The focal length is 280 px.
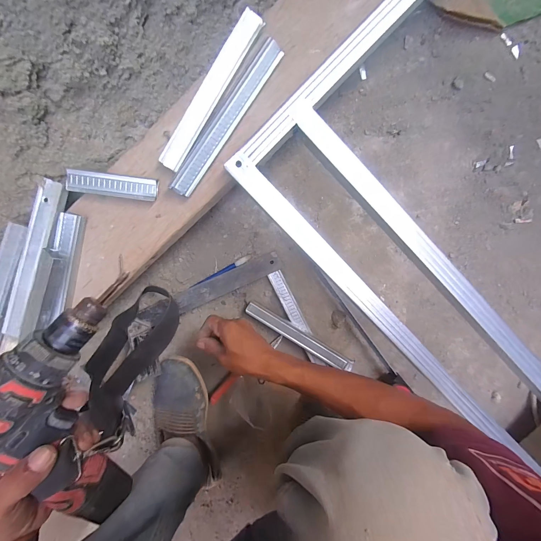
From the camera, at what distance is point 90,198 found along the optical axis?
36.8cm

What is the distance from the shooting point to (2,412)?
8.25 inches

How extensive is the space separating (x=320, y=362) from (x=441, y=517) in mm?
379

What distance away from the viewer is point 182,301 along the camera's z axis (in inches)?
20.12

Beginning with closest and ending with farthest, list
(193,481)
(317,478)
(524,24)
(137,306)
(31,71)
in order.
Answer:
(317,478), (31,71), (193,481), (137,306), (524,24)

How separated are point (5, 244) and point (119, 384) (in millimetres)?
265

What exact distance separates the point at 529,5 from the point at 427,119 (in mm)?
326

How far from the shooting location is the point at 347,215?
537 mm

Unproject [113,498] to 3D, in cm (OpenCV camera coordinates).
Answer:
(-16.6, 24.1, 29.2)

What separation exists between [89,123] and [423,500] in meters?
0.487

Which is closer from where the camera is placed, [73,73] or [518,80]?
[73,73]

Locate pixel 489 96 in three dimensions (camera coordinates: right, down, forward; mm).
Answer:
(450, -357, 567)

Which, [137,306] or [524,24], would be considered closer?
[137,306]

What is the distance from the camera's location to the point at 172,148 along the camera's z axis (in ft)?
1.194

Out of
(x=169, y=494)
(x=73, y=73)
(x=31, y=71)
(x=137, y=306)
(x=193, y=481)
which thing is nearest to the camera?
(x=31, y=71)

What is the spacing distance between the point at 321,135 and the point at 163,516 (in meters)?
0.513

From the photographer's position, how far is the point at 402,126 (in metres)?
0.544

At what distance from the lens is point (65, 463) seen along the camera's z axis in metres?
0.253

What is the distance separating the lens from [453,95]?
21.97 inches

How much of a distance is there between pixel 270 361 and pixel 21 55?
0.422m

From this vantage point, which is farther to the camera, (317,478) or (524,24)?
(524,24)

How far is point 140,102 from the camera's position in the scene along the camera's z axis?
38.6 centimetres

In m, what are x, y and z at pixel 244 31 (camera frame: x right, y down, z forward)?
(-0.034, -0.307, 0.356)
